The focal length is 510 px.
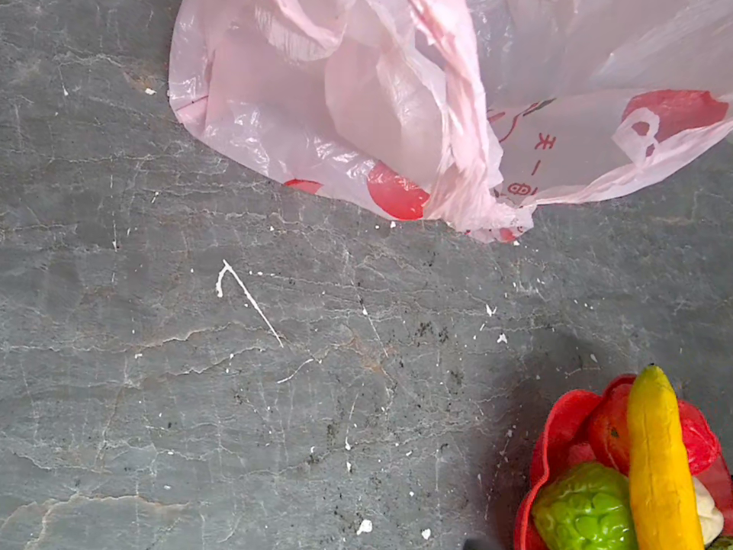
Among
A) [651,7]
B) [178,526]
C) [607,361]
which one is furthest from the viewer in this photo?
[607,361]

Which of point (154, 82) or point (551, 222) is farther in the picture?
point (551, 222)

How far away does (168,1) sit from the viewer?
0.37m

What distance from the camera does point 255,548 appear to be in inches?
12.20

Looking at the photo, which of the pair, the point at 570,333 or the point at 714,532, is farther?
the point at 570,333

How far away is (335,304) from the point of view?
0.39m

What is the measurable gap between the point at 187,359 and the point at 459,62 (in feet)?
0.75

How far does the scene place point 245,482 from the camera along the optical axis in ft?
1.04

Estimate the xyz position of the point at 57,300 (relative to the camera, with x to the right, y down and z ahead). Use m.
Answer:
(-0.184, 0.014, 0.272)

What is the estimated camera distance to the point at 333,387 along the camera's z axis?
1.224 ft

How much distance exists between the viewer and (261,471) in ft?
1.06

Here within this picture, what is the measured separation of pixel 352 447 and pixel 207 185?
20.2 cm

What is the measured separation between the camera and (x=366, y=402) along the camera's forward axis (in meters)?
0.39

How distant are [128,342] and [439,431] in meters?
0.25

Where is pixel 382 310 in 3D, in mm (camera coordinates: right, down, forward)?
(9, 26, 415)

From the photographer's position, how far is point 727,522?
50.1 cm

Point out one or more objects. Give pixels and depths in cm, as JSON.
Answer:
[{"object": "bag", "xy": [603, 11], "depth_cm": 43.5}]

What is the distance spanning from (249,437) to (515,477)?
232 mm
